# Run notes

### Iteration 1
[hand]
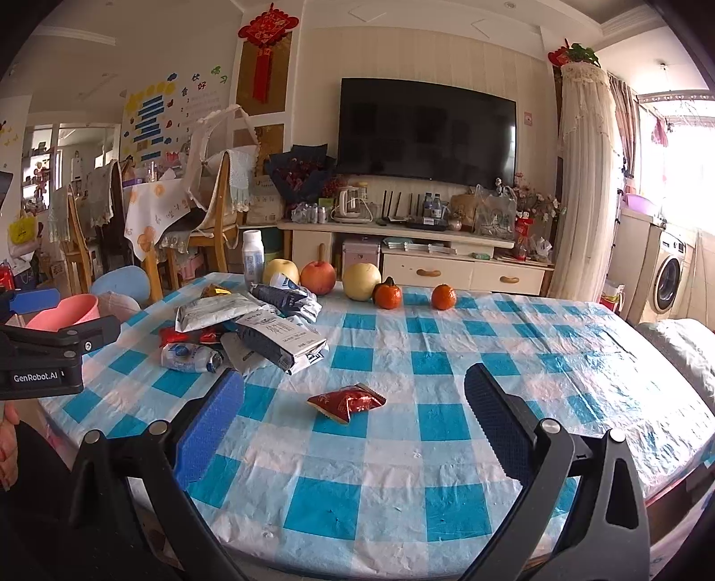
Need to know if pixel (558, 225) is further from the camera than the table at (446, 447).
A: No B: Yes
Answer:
B

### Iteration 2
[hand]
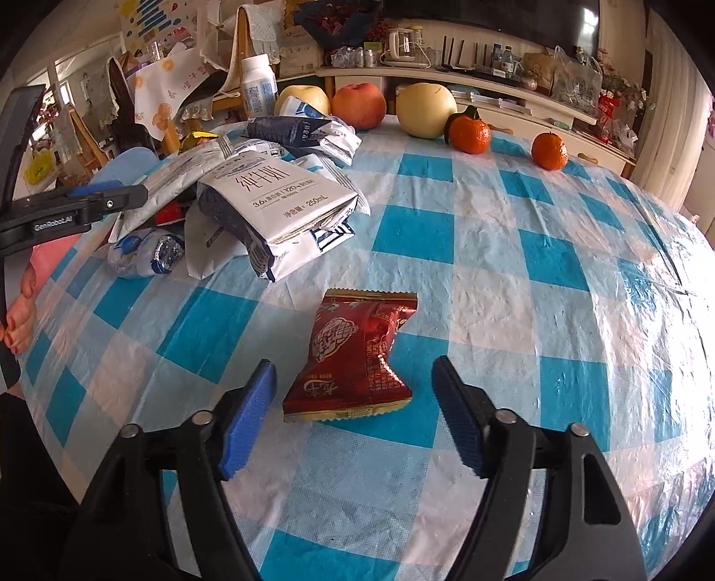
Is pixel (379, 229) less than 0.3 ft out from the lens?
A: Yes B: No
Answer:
B
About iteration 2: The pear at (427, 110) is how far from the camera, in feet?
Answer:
1 ft.
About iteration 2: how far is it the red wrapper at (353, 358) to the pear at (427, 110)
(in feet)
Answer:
1 ft.

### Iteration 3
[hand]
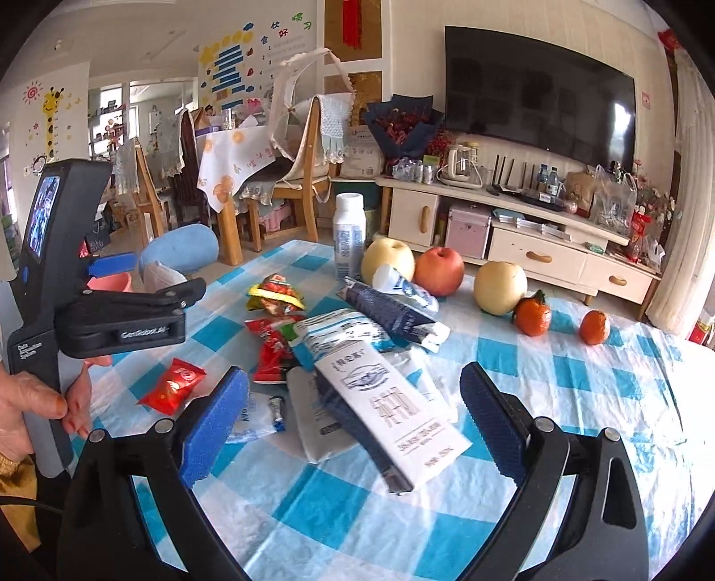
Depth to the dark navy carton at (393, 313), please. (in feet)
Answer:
1 ft.
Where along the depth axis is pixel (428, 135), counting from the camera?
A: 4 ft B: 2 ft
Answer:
A
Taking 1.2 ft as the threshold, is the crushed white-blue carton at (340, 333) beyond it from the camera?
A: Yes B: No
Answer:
B
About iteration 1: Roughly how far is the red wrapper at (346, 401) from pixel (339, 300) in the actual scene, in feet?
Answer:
1 ft.
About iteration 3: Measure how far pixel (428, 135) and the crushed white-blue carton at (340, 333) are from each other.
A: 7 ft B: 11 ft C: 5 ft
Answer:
C
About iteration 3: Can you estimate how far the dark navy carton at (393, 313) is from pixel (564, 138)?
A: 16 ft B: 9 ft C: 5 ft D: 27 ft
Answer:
C
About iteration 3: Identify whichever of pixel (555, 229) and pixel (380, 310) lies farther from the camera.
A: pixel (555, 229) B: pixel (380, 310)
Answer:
A
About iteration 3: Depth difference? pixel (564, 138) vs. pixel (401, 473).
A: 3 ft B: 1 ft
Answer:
A
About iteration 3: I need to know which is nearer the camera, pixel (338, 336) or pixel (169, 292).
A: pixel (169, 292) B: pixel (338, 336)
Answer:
A
